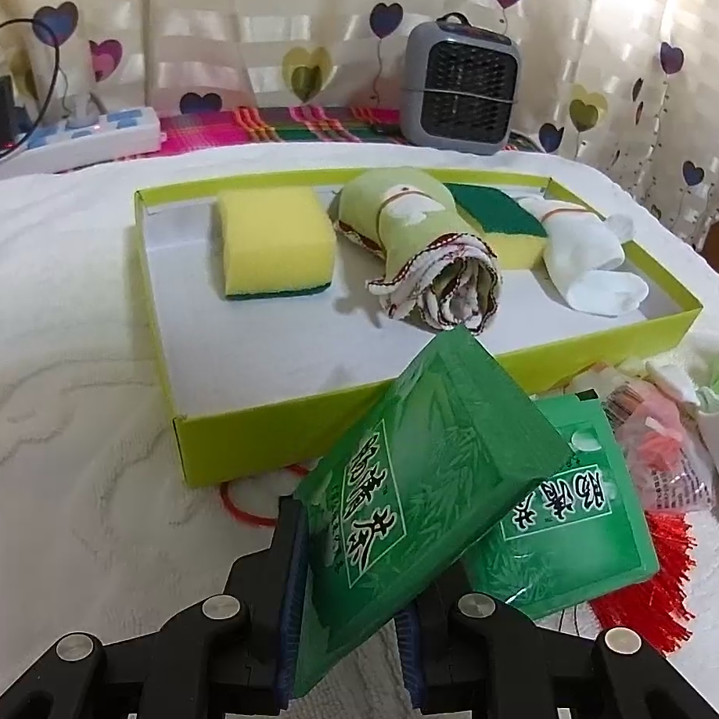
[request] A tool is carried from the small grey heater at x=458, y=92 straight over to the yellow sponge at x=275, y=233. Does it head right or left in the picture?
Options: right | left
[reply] left
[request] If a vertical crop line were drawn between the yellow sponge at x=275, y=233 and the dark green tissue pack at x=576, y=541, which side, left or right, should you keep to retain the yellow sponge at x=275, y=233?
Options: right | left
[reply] left
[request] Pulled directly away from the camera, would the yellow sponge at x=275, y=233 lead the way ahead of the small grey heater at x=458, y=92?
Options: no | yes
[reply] no
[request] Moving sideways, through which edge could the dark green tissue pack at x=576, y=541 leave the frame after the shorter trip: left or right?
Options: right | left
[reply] right
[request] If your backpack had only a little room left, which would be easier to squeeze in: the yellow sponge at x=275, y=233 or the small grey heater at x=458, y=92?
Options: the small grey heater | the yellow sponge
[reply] the yellow sponge
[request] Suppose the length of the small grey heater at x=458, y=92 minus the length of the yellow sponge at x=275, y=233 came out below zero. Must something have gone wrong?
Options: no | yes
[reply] yes
